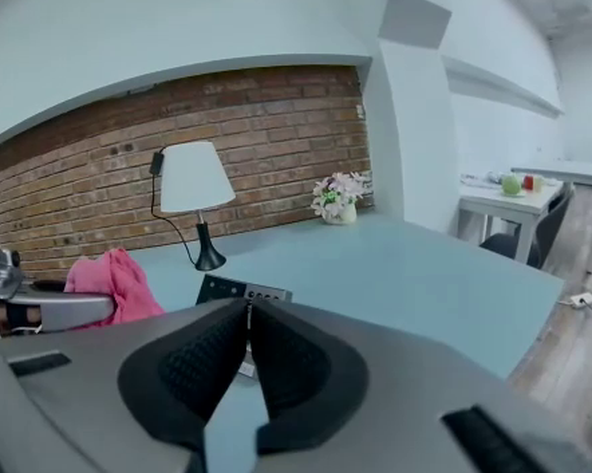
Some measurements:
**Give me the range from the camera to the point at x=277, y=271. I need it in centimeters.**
Roughly 53.2 centimeters.

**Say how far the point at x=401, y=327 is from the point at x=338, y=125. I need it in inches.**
They're about 30.8 inches apart.

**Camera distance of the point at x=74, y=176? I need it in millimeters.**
Estimated at 511 millimeters.

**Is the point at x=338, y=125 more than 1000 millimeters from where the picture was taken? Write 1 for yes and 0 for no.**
0

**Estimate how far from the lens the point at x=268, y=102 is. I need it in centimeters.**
67.9 centimeters, roughly.

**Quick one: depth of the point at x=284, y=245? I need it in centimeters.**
67.0 centimeters or so.

